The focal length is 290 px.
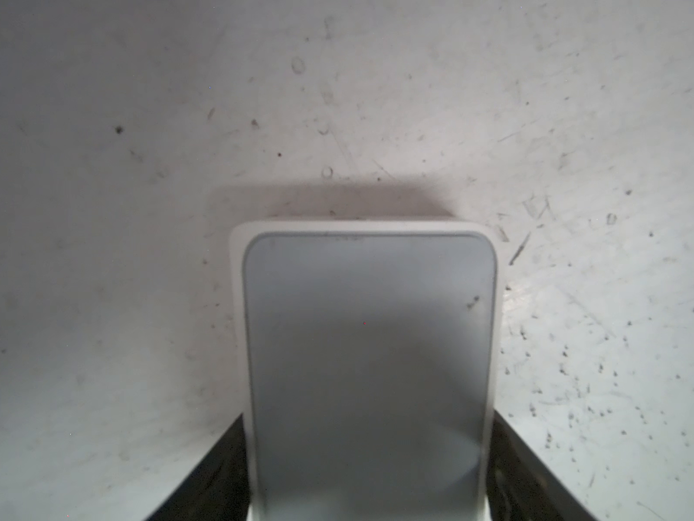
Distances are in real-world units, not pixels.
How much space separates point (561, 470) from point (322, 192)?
134 millimetres

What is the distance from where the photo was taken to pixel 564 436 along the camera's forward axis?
0.106 meters

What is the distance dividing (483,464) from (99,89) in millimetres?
147

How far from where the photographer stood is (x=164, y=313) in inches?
3.99

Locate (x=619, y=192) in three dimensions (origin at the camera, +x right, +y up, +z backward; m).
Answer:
(0.089, 0.020, -0.088)

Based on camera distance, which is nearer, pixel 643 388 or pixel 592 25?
pixel 592 25

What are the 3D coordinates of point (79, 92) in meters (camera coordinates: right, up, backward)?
(-0.077, 0.045, -0.089)

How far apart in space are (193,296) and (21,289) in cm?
5.4

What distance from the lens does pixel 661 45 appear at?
8.0cm

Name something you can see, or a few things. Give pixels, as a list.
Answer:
- white switch [368, 338]

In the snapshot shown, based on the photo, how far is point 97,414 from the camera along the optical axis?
0.109 meters

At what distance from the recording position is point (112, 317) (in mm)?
102

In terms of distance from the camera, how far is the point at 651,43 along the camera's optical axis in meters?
0.080

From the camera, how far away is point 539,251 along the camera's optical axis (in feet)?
0.304

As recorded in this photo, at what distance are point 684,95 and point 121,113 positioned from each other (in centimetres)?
17.1

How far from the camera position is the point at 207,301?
0.100 m

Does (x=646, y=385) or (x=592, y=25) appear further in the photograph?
(x=646, y=385)
